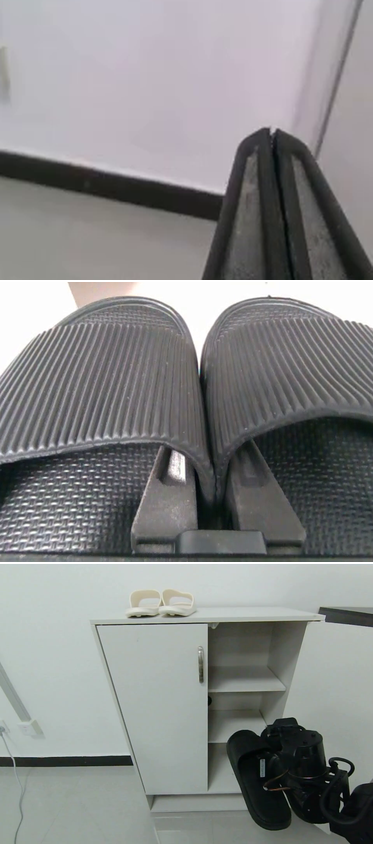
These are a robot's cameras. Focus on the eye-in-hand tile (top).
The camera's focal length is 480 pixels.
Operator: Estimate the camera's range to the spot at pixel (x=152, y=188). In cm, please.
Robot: Approximately 102.9cm
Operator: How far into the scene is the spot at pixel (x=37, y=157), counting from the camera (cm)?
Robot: Approximately 106.6cm
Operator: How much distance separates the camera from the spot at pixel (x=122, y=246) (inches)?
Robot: Approximately 38.5in
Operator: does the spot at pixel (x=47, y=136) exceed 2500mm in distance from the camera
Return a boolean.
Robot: False
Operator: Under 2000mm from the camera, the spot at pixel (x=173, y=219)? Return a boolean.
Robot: True
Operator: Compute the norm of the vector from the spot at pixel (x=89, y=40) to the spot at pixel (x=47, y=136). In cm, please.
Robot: Approximately 24.7cm
